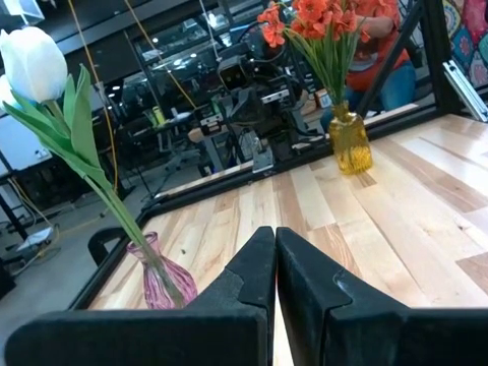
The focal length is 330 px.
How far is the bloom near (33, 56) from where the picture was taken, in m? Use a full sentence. The bloom near (33, 56) is at a depth of 0.207 metres.
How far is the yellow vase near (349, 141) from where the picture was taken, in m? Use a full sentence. The yellow vase near (349, 141) is at a depth of 0.584 metres.
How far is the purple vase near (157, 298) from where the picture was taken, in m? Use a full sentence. The purple vase near (157, 298) is at a depth of 0.377 metres.
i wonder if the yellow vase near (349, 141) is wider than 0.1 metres no
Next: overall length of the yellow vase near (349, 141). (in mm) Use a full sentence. In the real world, the longest dimension of the yellow vase near (349, 141) is about 126 millimetres.
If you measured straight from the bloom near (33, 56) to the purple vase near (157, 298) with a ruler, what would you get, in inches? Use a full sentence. The estimated distance from the purple vase near (157, 298) to the bloom near (33, 56) is 10.8 inches.
